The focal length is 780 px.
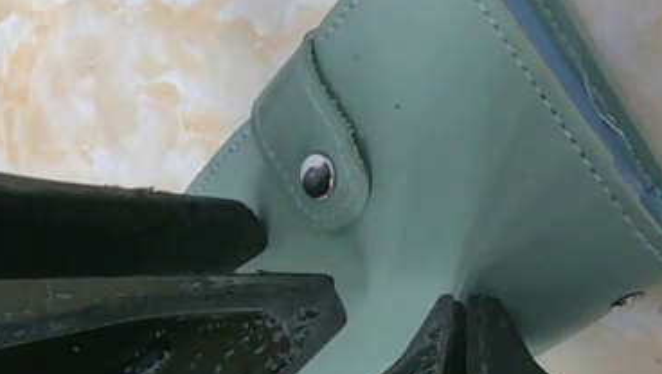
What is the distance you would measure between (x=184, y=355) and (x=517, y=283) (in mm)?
59

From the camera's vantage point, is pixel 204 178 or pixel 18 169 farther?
pixel 18 169

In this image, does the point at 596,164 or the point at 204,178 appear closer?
the point at 596,164

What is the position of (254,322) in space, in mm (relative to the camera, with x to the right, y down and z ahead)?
(-13, 24, 142)

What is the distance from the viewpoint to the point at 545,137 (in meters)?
0.13

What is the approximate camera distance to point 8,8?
28.8 centimetres

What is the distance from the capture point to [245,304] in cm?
13.9

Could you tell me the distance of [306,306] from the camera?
0.487 feet

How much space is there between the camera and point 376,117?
0.507 ft

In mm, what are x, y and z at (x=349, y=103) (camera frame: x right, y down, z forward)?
(5, -17, 158)

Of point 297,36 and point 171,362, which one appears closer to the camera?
point 171,362

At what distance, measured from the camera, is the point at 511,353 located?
10.7 centimetres

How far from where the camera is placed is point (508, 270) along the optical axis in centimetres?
14.1

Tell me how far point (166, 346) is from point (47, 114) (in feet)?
0.55

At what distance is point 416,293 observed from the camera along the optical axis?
0.15m

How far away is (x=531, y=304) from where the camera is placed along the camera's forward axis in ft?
0.46

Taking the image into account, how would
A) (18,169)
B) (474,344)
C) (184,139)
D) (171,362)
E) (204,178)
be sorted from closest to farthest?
1. (474,344)
2. (171,362)
3. (204,178)
4. (184,139)
5. (18,169)

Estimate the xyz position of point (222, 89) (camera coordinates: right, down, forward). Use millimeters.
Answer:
(-27, -26, 218)

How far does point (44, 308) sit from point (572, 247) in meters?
0.08

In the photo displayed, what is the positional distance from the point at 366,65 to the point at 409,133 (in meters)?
0.02

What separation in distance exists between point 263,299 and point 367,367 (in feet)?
0.13

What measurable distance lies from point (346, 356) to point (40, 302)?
0.07 meters

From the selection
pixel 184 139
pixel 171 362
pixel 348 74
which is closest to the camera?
pixel 171 362
